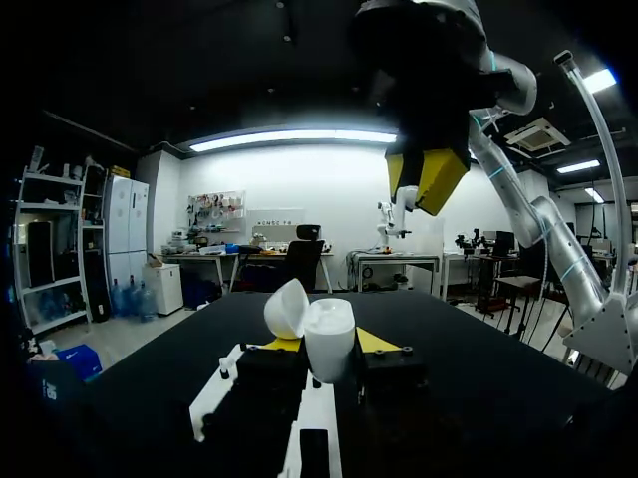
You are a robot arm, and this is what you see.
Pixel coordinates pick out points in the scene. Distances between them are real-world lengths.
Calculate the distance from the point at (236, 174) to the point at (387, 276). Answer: Approx. 293.0 centimeters
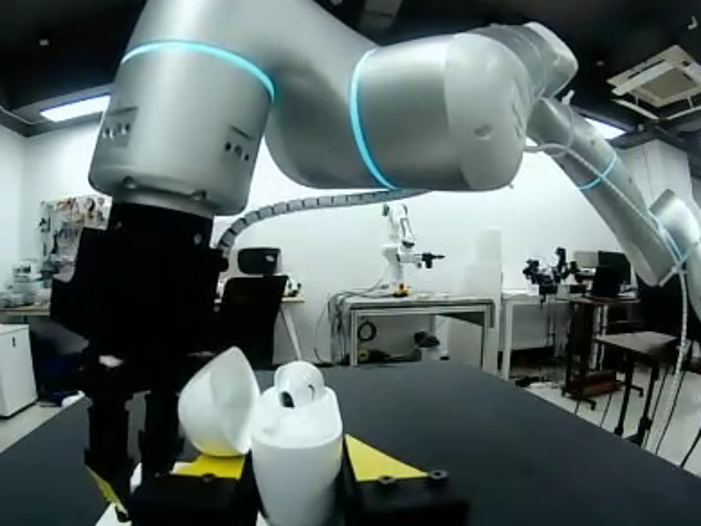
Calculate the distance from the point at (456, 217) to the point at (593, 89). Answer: Approx. 242.1 centimeters
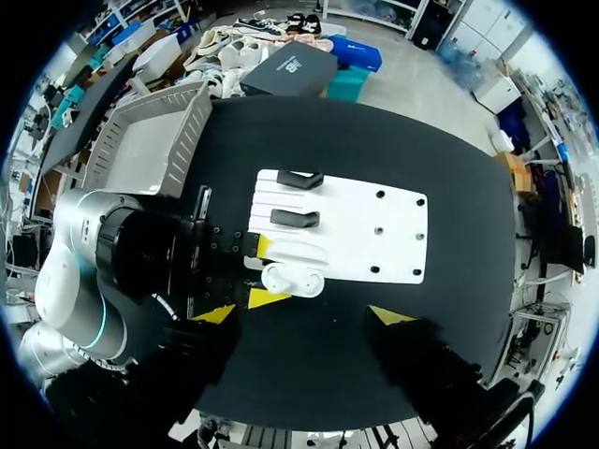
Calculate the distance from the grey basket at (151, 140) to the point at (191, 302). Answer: Approx. 42.0 centimeters
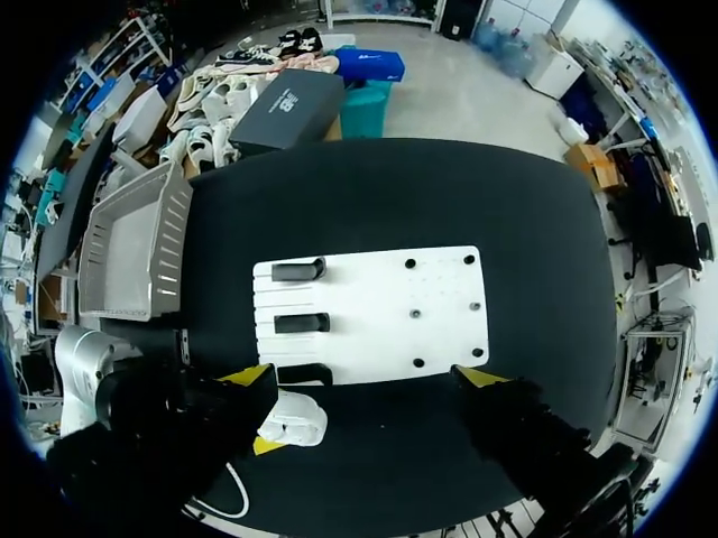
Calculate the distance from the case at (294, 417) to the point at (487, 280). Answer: Approx. 28.3 centimeters
